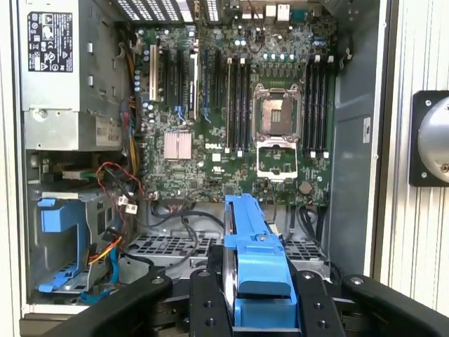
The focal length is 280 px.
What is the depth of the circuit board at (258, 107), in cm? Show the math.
True span ≈ 31.3 cm
Edge pixels: (139, 103), (332, 110)
Span in the image = √((332 − 139)² + (110 − 103)²) = 193 px
Depth = focal length × true span ÷ span in the image = 280 × 31.3 ÷ 193 = 45.4 cm
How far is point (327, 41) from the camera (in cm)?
43.7
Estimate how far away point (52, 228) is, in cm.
32.7
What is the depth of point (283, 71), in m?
0.437
